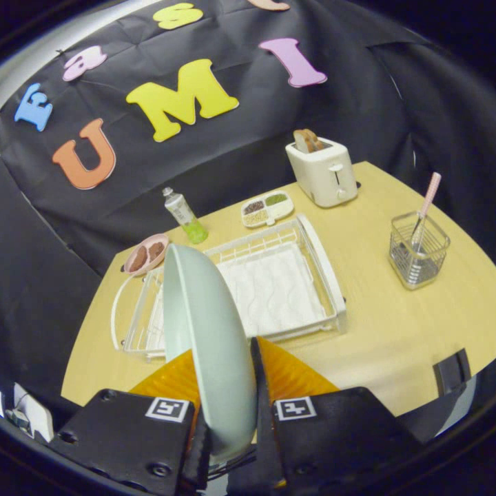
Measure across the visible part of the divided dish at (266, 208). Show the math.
Physical span ≈ 17.4 cm
Edge pixels: (241, 217), (293, 202)
Apparent span = √((293 − 241)² + (217 − 202)²) = 54 px
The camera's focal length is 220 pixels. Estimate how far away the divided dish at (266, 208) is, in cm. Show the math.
Distance = focal length × physical span / apparent span = 220 × 17.4 / 54 = 70.9 cm
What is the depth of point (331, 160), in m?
0.465
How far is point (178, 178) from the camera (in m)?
0.816
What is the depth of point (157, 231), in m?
0.972
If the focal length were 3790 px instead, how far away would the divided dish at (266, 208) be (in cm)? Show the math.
Distance = focal length × physical span / apparent span = 3790 × 17.4 / 54 = 1221.2 cm
